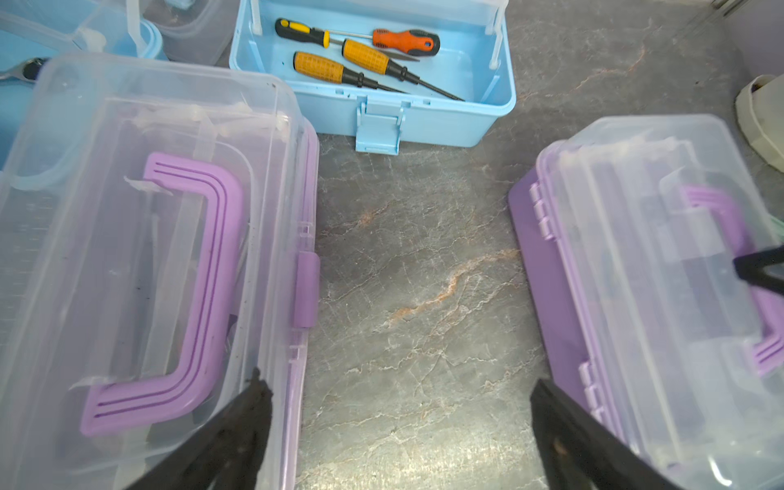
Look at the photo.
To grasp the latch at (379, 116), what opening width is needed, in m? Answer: 0.046
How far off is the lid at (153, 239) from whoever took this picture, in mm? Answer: 146
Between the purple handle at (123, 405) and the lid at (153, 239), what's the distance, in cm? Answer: 7.4
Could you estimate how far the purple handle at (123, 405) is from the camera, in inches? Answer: 4.8
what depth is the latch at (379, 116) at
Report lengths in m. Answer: 0.272
